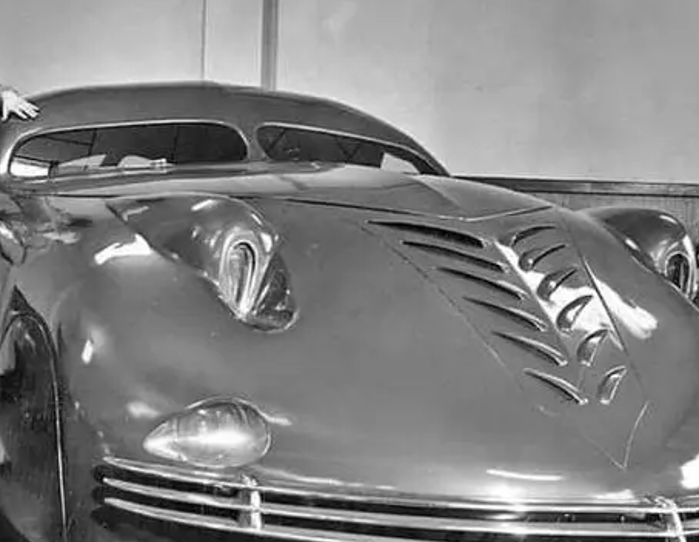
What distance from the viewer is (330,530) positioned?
2.00 m

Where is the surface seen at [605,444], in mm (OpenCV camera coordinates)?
(390, 264, 2144)

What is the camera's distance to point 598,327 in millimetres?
2398

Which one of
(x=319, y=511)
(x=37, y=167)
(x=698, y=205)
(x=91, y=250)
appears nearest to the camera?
(x=319, y=511)

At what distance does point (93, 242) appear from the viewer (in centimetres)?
241

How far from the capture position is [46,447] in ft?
7.30

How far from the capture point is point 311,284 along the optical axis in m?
2.37

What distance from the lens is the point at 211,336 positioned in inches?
86.9

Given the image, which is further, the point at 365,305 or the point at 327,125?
the point at 327,125

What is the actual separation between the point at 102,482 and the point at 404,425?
1.52 feet

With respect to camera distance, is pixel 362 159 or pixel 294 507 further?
pixel 362 159

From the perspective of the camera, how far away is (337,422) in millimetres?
2116

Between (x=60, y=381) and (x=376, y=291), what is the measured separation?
542mm

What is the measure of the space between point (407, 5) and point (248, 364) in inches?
154

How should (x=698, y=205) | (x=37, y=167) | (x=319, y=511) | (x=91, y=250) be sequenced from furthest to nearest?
(x=698, y=205) → (x=37, y=167) → (x=91, y=250) → (x=319, y=511)

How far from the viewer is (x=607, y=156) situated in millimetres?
5847

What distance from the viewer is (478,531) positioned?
2006 millimetres

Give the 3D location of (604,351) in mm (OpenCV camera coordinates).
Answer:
(425, 135, 2347)

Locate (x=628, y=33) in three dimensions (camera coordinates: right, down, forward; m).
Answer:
(1.15, -0.98, 5.80)

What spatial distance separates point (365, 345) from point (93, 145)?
4.02 ft

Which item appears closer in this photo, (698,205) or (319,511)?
(319,511)

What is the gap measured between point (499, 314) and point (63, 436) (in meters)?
0.74

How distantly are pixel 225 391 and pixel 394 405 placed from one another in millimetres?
261
